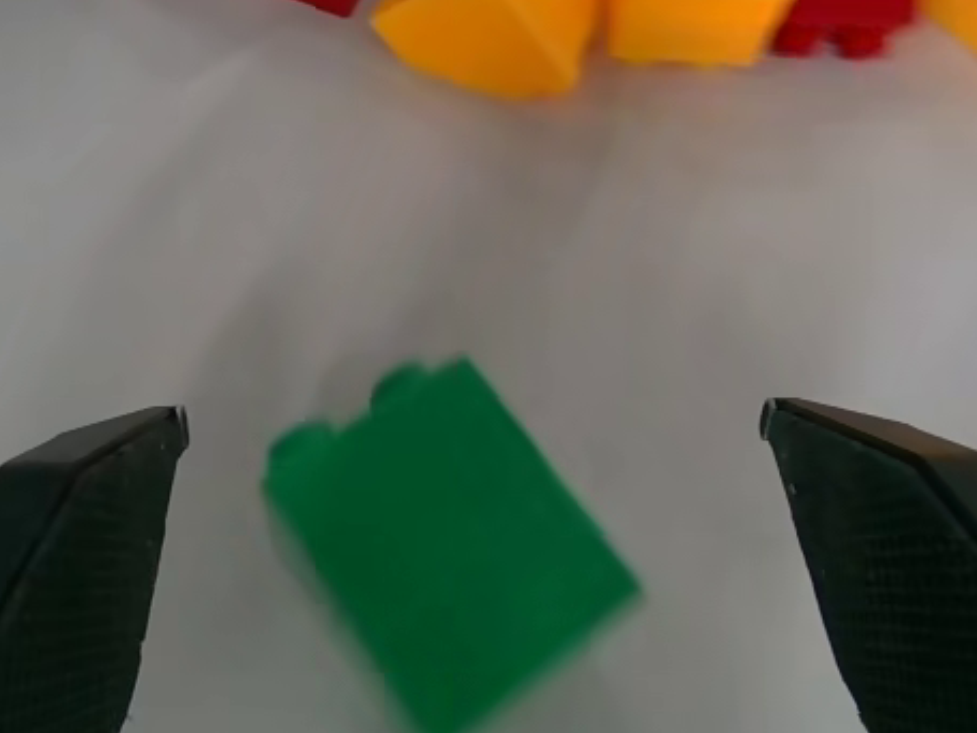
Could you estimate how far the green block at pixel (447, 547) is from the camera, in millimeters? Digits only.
103
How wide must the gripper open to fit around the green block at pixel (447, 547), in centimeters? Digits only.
3.1
